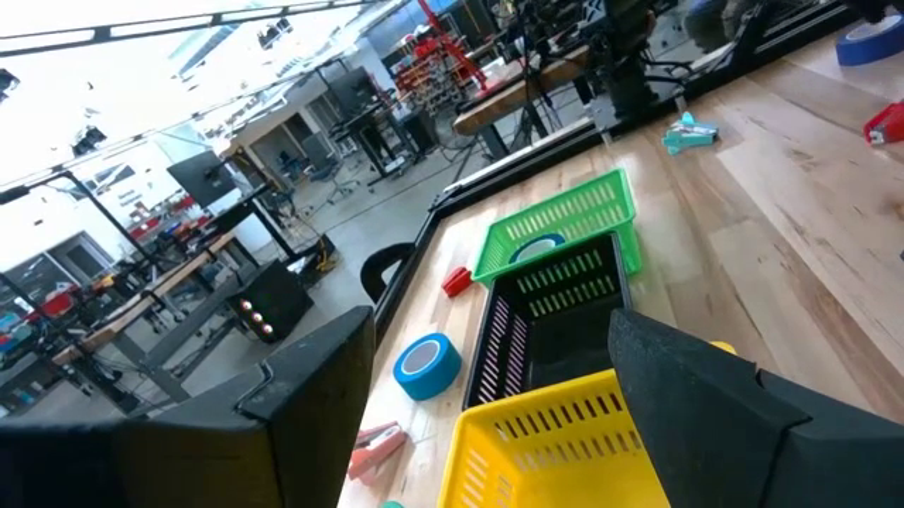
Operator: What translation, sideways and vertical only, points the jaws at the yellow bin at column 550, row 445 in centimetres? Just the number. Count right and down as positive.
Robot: (4.5, 14.0)
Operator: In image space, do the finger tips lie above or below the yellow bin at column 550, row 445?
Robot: above
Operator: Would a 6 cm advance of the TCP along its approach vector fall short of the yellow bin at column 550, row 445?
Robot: yes
